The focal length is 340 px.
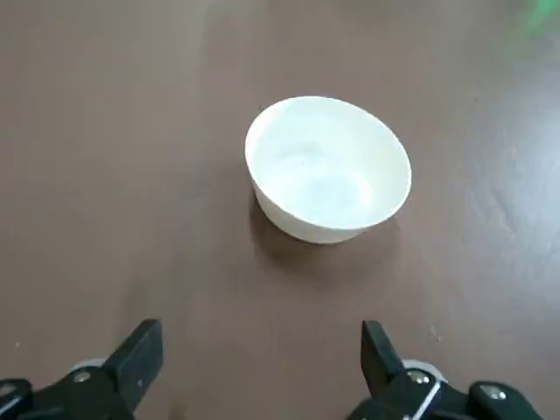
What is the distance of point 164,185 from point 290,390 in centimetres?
16.9

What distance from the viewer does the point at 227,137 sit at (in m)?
0.293

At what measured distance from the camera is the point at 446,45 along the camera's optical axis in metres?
0.425

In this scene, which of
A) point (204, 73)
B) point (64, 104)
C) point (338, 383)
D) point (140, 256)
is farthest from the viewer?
point (204, 73)

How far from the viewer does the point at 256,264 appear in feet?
0.784

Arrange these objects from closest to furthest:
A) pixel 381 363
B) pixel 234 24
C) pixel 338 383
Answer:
pixel 381 363 → pixel 338 383 → pixel 234 24

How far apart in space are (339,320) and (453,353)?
0.082 meters

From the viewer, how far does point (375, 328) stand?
0.130 m

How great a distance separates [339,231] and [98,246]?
16.2 cm

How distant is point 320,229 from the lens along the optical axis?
0.713ft

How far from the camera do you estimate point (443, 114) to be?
35.6 centimetres

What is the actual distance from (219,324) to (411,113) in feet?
0.917

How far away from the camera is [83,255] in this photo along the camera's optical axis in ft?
0.733

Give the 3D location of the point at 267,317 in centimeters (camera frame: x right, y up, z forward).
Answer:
(-0.9, -6.7, 22.2)

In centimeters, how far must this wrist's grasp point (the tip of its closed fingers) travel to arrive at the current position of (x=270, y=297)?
7.3

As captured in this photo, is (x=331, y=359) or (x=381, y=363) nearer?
(x=381, y=363)

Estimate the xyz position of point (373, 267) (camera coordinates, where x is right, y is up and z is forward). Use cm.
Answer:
(6.8, -3.9, 25.3)

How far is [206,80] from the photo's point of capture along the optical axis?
324 mm

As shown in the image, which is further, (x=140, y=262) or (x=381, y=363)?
(x=140, y=262)

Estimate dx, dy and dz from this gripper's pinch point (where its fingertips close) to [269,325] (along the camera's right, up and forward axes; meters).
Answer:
(0.001, -0.021, 0.064)

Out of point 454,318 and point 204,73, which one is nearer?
point 454,318

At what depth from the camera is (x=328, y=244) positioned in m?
0.256

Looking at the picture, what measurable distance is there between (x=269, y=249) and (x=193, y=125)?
13.2 cm

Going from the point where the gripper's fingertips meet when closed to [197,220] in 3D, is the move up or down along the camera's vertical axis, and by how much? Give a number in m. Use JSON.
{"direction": "up", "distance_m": 0.047}

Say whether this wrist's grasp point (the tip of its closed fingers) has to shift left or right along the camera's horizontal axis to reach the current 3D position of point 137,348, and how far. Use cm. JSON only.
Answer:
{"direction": "left", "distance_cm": 4.2}

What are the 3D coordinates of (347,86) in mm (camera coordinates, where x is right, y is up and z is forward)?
(69, 134, 353)

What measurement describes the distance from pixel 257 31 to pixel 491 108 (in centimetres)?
27.4
